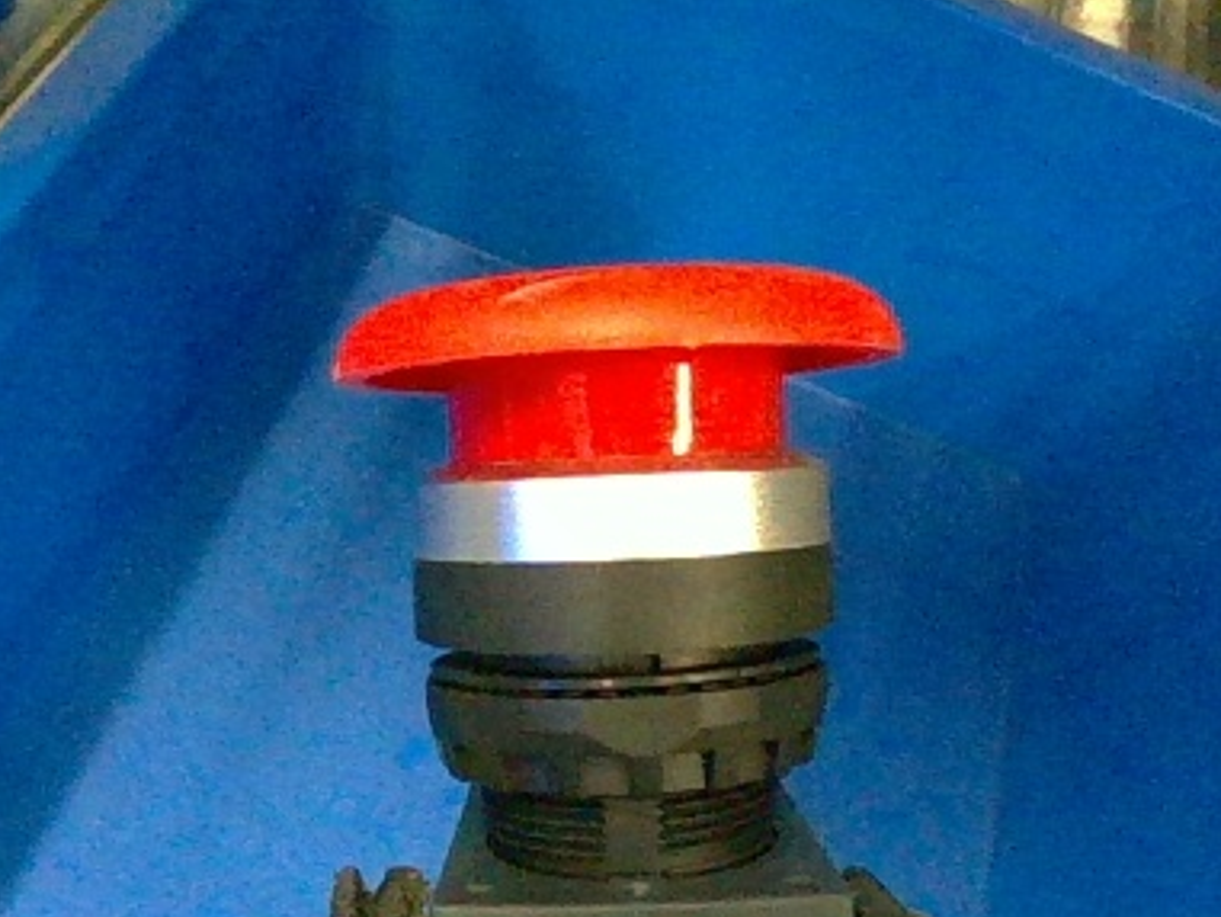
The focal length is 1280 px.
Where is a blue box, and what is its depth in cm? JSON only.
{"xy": [59, 668], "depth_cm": 37.3}
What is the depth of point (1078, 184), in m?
0.416
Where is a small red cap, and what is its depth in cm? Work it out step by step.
Location: (607, 370)
Opposite edges: (613, 268), (621, 470)
Apparent size = sqrt((621 - 613)^2 + (470 - 268)^2) = 202 px
Physical size ≈ 1.3 cm
Distance = focal length * physical size / apparent size = 1280 * 1.3 / 202 = 8.2 cm
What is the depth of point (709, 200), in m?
0.459
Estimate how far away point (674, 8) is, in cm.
41.0
